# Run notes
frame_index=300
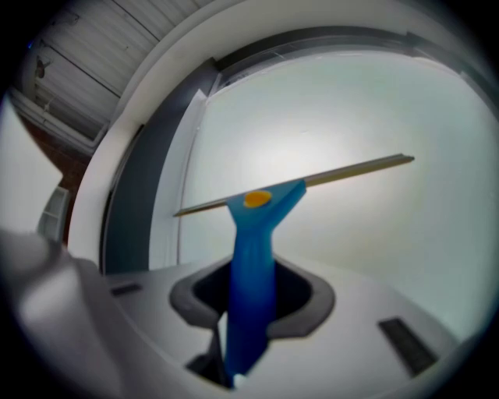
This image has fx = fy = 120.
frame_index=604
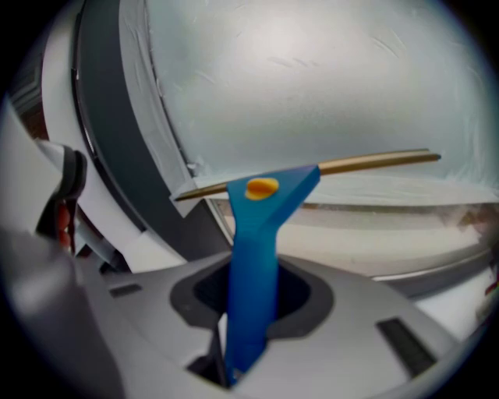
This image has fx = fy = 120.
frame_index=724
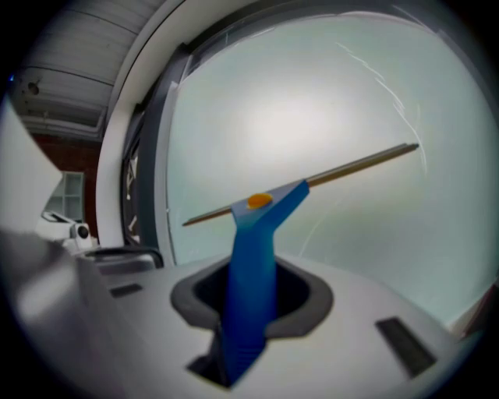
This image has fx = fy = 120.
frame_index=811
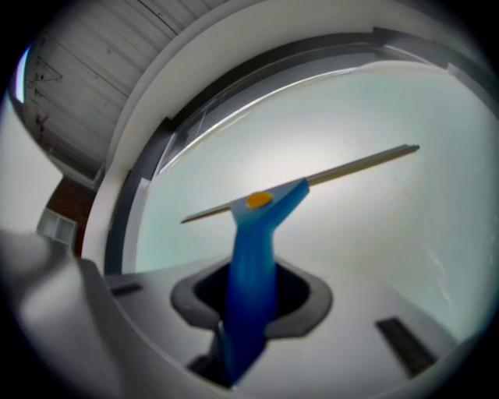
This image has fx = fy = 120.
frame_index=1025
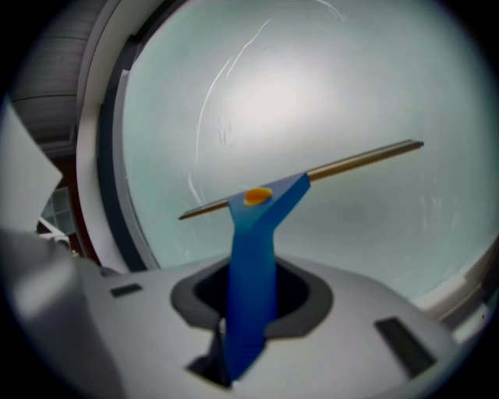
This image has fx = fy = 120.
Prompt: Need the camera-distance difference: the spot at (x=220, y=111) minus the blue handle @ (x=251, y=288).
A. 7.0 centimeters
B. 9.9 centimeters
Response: A

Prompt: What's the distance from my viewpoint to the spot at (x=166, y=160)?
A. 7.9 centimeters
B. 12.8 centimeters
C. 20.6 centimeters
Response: C

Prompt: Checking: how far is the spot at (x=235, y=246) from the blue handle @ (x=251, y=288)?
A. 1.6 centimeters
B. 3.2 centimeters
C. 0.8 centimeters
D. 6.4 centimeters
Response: B

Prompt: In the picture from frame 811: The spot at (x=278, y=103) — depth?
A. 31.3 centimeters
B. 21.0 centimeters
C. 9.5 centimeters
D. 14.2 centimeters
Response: B

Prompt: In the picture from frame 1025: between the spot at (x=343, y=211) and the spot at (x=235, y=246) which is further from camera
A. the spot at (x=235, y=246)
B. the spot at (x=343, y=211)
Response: B

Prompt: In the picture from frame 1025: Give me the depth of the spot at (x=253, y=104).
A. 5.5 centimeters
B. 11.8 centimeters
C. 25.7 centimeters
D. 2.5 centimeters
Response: B

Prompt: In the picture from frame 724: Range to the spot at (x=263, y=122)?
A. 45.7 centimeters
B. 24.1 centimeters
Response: B

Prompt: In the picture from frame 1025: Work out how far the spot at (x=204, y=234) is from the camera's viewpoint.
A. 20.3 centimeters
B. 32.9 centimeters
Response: A

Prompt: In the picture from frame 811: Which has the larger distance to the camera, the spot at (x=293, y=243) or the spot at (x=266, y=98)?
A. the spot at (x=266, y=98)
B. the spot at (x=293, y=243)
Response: A

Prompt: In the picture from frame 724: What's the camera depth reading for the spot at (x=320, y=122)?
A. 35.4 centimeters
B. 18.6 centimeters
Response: B

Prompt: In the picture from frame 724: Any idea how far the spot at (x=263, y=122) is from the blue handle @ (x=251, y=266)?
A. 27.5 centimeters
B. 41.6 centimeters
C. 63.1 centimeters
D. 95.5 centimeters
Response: A

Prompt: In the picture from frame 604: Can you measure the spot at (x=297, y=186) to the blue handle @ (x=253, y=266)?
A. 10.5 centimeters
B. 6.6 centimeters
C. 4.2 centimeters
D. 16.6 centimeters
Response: B

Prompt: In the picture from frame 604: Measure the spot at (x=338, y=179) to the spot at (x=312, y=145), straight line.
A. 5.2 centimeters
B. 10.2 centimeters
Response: A

